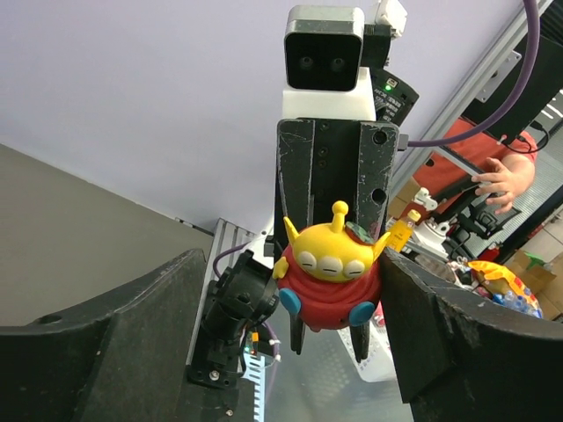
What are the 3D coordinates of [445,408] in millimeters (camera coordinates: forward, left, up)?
(81, -38, -47)

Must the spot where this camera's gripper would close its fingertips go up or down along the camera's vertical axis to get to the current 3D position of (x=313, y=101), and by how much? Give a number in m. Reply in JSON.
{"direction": "up", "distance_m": 0.087}

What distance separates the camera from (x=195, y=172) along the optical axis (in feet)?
2.434

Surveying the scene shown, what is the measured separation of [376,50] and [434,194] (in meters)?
1.179

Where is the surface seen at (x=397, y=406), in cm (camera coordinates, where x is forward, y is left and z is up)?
(61.8, -20.2, -35.4)

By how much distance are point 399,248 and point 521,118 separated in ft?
1.393

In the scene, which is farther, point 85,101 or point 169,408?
point 85,101

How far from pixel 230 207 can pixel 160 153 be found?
0.192m

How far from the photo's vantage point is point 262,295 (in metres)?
0.463

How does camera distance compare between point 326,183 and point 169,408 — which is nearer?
point 169,408

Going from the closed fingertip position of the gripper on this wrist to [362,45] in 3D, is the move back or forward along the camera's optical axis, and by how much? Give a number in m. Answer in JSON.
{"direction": "forward", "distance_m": 0.032}

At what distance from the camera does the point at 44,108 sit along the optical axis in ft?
2.179

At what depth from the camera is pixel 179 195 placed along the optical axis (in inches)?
30.20

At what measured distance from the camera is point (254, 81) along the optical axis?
65.5 cm

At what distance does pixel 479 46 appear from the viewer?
0.646m

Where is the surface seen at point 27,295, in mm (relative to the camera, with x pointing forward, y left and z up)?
(438, 333, -109)

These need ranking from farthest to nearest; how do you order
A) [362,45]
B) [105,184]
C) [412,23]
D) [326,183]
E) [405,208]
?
[405,208] > [105,184] > [412,23] > [326,183] > [362,45]

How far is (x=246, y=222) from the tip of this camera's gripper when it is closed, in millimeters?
673

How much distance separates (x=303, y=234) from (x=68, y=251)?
52.8 centimetres

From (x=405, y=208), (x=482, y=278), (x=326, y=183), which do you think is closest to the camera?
(x=326, y=183)

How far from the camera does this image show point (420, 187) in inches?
47.17

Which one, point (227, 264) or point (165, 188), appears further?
point (165, 188)

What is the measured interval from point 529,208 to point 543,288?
143.6cm

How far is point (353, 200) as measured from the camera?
208 millimetres

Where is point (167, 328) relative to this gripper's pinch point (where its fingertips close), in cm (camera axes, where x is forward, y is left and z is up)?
(-4.4, 3.7, -1.7)

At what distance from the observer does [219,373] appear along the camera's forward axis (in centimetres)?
47.9

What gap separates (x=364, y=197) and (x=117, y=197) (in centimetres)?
62.8
